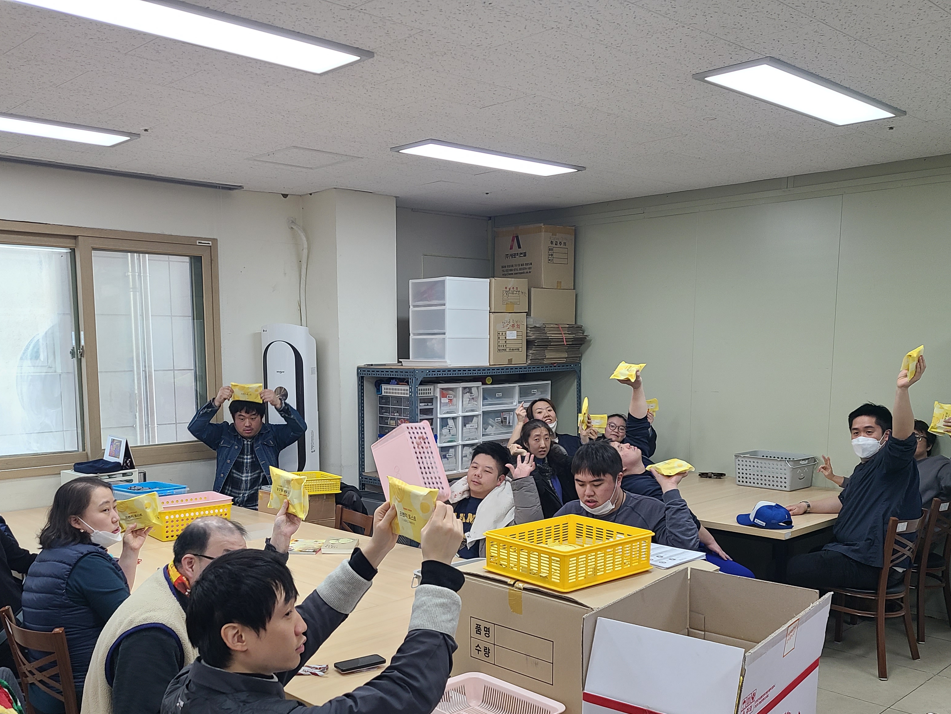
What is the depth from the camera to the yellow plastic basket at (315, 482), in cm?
588.1
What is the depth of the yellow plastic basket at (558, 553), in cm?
256.5
